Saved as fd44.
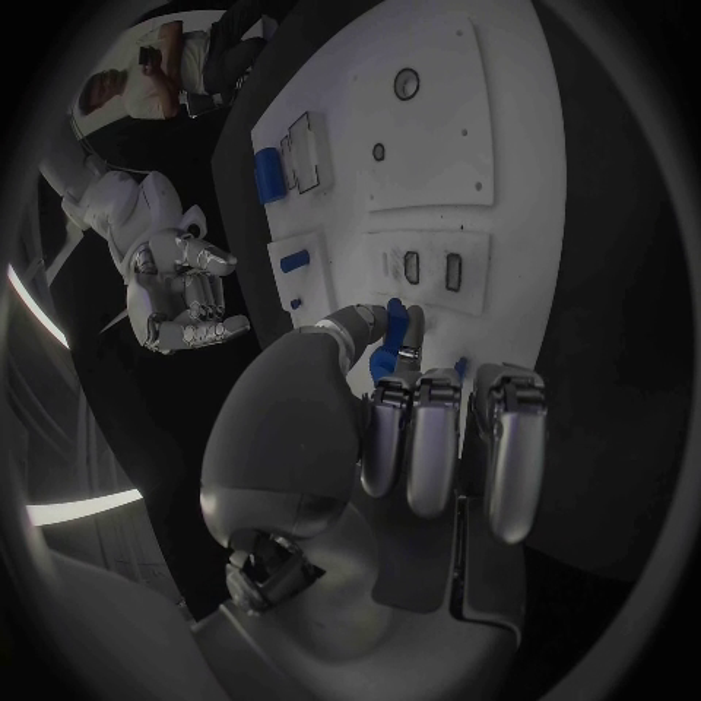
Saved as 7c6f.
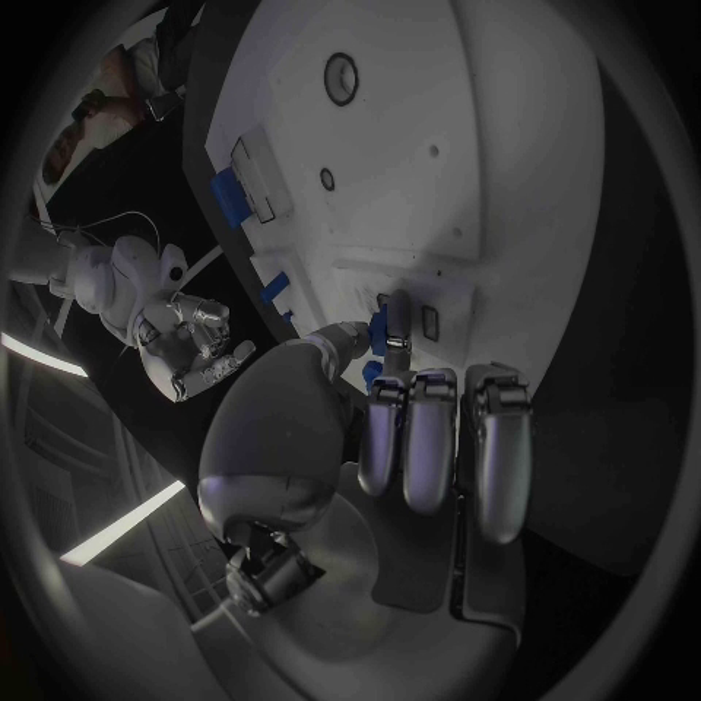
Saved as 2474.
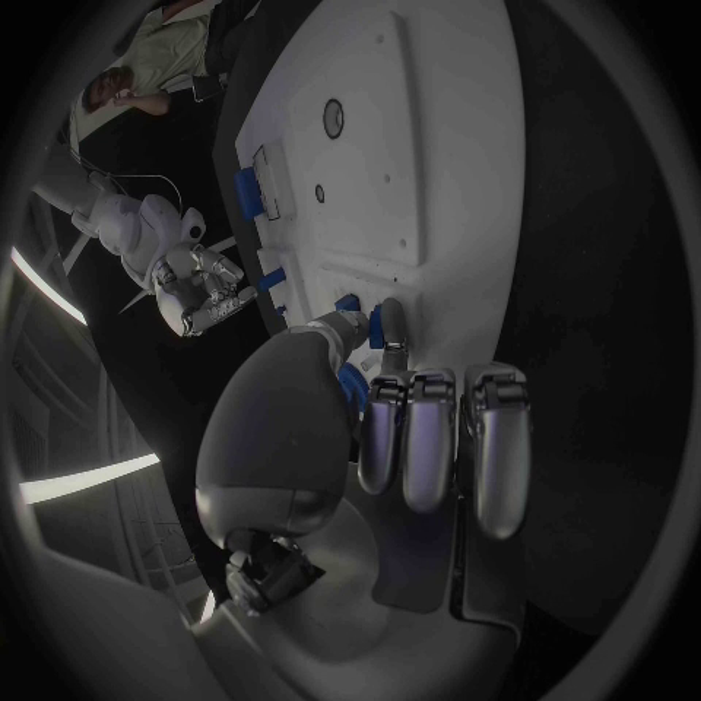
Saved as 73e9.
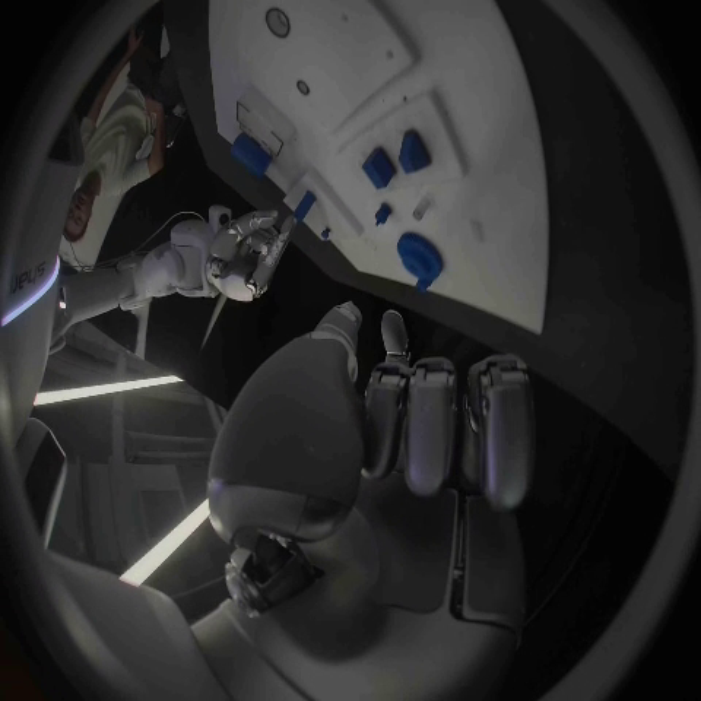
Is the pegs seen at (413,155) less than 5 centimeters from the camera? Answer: nope
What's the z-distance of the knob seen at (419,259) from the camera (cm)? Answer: about 21.4 centimeters
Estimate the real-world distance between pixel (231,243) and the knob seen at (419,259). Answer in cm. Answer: about 26.4 centimeters
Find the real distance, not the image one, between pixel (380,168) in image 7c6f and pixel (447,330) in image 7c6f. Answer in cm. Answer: about 8.4 centimeters
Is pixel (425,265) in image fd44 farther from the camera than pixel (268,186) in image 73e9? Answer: nope
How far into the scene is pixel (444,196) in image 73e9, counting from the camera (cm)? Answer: about 13.3 centimeters
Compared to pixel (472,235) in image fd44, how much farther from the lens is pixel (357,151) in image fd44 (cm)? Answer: about 2.8 centimeters
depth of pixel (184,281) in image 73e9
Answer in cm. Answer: about 26.3 centimeters
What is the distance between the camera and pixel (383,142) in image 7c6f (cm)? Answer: about 7.0 centimeters
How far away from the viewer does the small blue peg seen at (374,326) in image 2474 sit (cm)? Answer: about 14.1 centimeters
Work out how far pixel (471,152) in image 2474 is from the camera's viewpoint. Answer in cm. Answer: about 6.1 centimeters
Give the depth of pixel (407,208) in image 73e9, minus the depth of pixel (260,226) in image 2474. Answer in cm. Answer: -11.4 centimeters
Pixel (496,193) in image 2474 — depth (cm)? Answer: about 6.2 centimeters
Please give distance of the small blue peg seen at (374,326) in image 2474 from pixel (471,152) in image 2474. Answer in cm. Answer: about 10.5 centimeters
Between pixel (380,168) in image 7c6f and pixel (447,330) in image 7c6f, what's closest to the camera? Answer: pixel (380,168) in image 7c6f
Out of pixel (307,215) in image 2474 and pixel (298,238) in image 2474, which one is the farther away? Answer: pixel (298,238) in image 2474
